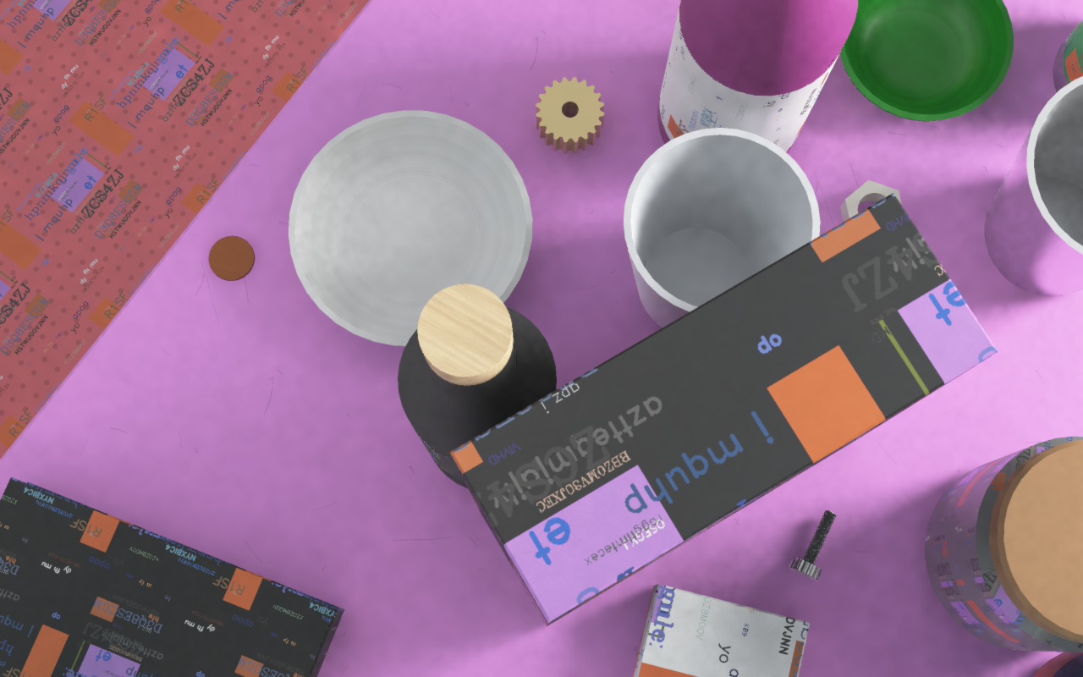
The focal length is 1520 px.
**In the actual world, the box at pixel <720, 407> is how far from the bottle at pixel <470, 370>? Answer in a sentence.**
A straight line from the box at pixel <720, 407> to the bottle at pixel <470, 370> would be 80 mm long.

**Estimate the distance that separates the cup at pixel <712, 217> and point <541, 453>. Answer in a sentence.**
The real-world distance between the cup at pixel <712, 217> and point <541, 453> is approximately 259 mm.

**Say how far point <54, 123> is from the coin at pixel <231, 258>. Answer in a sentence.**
Measured point to point, point <54, 123> and the coin at pixel <231, 258> are 1073 mm apart.

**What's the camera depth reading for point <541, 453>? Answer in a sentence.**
From where the picture was taken, point <541, 453> is about 479 mm away.

